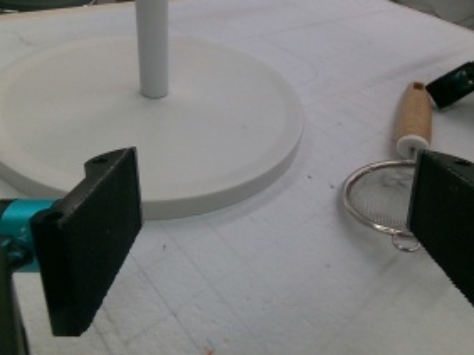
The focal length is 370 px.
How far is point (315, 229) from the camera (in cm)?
18.9
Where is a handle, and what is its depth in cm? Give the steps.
Location: (412, 135)
Opposite edges: (399, 120), (431, 120)
Size in the image = 431 - 399 = 32 px
True size: about 2.3 cm
Distance = focal length * true size / size in the image = 370 * 2.3 / 32 = 26.6 cm
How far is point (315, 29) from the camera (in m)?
0.447
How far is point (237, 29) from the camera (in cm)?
41.0
